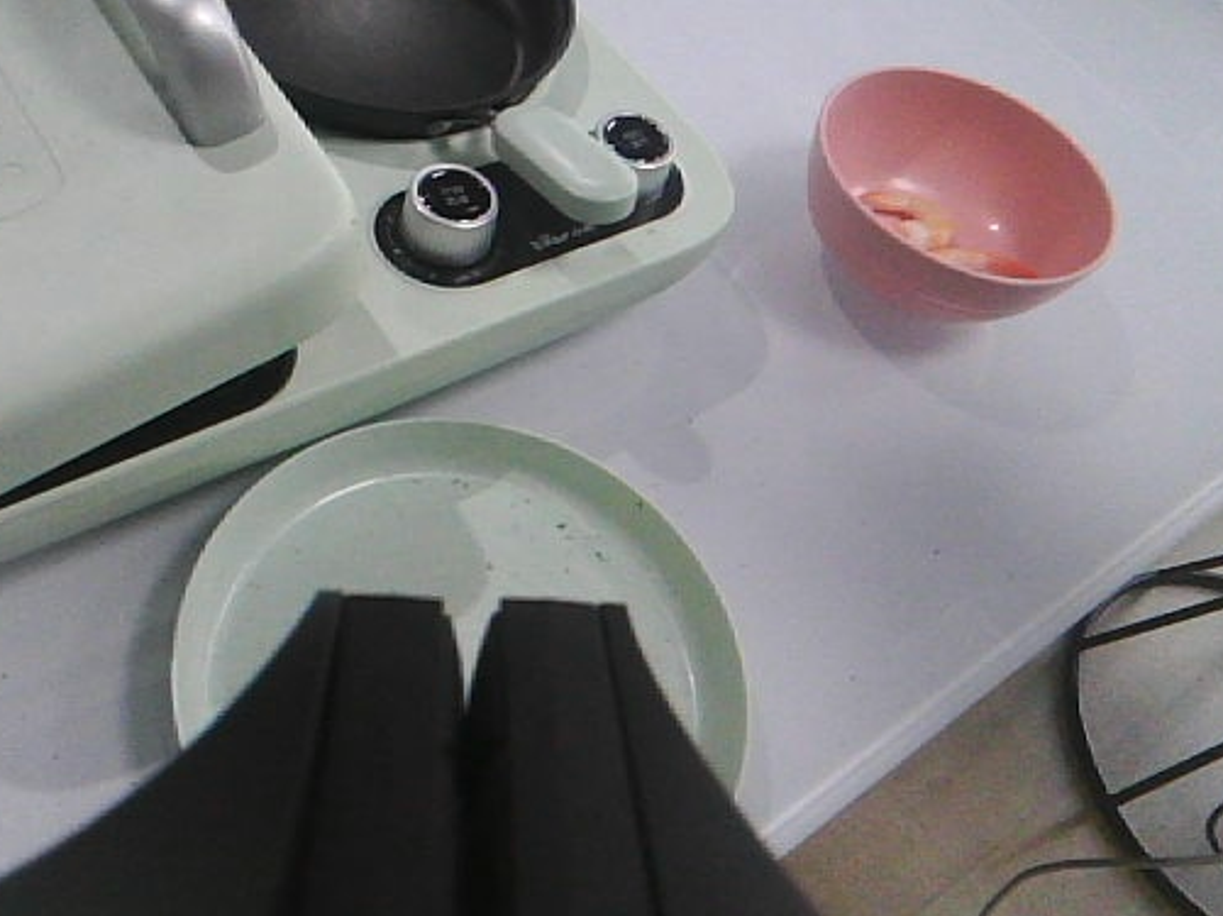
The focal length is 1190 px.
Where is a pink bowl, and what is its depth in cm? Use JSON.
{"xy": [941, 138], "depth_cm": 57.4}
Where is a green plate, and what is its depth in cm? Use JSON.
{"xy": [462, 514], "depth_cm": 43.3}
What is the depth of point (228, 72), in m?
0.333
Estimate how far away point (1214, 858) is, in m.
1.239
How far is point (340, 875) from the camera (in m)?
0.076
